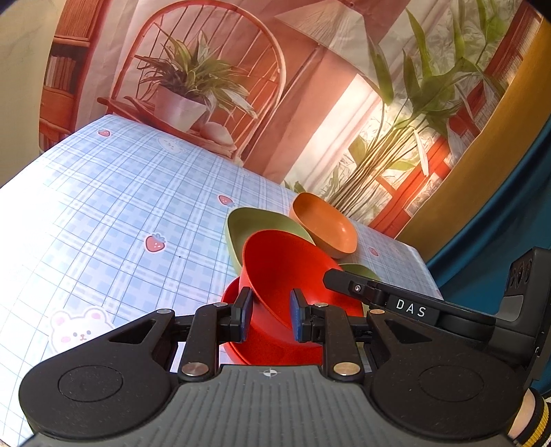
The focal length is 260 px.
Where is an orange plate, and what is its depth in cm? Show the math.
Position in the image: (331, 231)
Edges: (296, 196), (352, 252)
Size in pixels = √((352 − 296)² + (252 − 196)²) = 79 px
Actual size ≈ 15.1 cm
Distance from the camera = focal length × actual size / size in pixels = 260 × 15.1 / 79 = 49.7 cm
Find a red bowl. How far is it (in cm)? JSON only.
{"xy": [280, 261], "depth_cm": 21.6}
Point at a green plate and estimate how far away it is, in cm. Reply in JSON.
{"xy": [243, 222], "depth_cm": 37.0}
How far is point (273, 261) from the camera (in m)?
0.212
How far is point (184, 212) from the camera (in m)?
0.349
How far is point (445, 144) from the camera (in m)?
0.555
